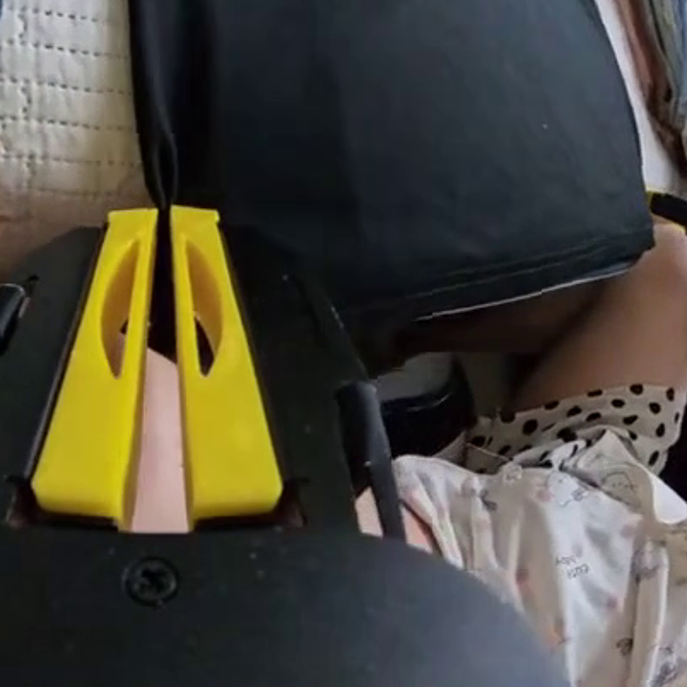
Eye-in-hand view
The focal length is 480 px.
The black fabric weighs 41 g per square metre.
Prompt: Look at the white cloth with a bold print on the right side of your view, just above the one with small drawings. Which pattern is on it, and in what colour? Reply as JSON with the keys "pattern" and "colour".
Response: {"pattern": "dots", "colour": "black"}

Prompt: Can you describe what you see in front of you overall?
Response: My yellow gripper jaws are pinching the edge of a piece of black fabric that is lifted up in front of me. On the right there is a person's bare leg, along with pale printed fabric and some cloth with black dots. A white stitched cover shows at the upper left.

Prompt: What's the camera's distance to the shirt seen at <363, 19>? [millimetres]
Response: 328 mm or so.

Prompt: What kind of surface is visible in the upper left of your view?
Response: A white, quilted-looking fabric cover

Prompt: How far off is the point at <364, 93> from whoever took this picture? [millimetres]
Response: 325 mm, roughly.

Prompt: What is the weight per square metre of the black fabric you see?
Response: 41 g per square metre

